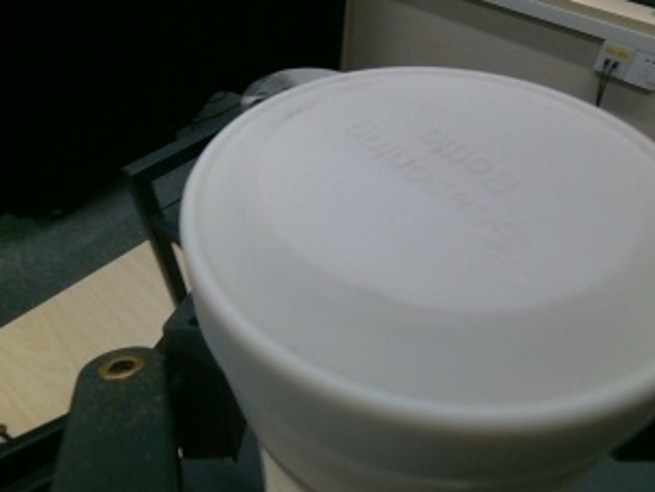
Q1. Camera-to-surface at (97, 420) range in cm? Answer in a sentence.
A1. The z-distance from the camera to the surface at (97, 420) is 6.8 centimeters.

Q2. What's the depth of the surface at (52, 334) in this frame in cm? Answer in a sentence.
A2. The surface at (52, 334) appears at a camera distance of 58.0 centimeters.

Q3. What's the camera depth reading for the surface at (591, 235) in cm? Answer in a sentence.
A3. The distance from the camera to the surface at (591, 235) is 6.5 centimeters.

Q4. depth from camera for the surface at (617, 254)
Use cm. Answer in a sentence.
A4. The depth of the surface at (617, 254) is 6.3 centimeters.

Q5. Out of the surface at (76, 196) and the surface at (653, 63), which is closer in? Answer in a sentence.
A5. Looking at the surface at (76, 196) and the surface at (653, 63), the camera sits closer to the surface at (653, 63).

